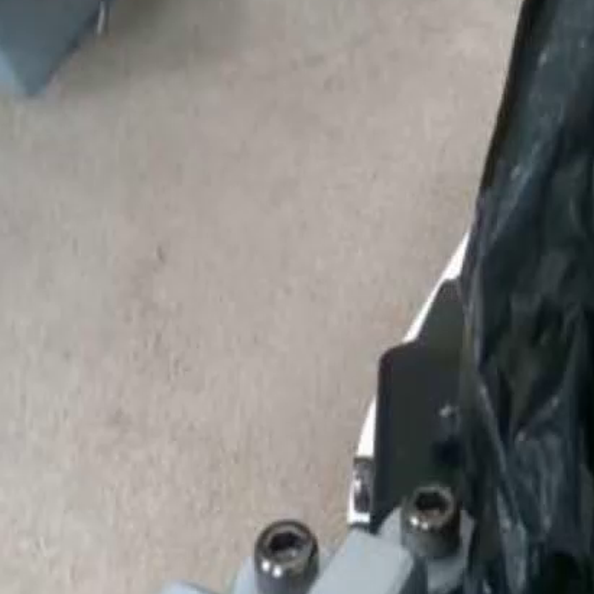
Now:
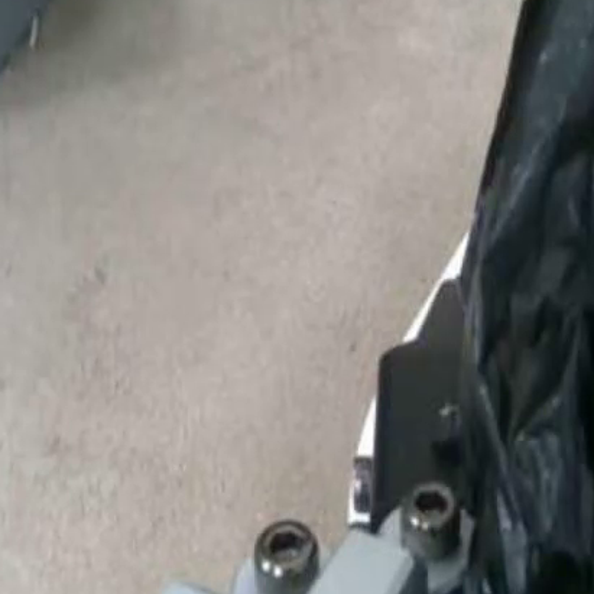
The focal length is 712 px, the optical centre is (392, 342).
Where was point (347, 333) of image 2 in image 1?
[400, 324]
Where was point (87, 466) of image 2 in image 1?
[147, 438]
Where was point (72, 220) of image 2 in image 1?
[136, 202]
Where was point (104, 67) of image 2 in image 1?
[168, 55]
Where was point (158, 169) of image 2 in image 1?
[219, 157]
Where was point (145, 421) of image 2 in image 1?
[203, 398]
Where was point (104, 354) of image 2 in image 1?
[165, 332]
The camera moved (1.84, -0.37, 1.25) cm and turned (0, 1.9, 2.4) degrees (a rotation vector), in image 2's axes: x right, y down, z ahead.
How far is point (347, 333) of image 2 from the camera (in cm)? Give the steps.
Match in image 1: (400, 324)
Lens distortion: small
With the camera's turn undone = (400, 324) rotated by (0, -1.9, -2.4) degrees = (376, 324)
Disparity in x = 376 - 347 = 29 px
Pixels from centre = 376 - 392 = -16 px
Depth = (focal length · move right - pixels from centre · move ahead) / disparity = (712 · 1.84 - (-16) · 1.25) / 29 = (1310.08 - (-20)) / 29 = 1330.08 / 29 = 45.9 cm
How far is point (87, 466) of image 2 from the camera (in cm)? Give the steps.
Match in image 1: (147, 438)
Lens distortion: small, but non-square pixels can throw off triangulation
Depth ≈ 43.5 cm
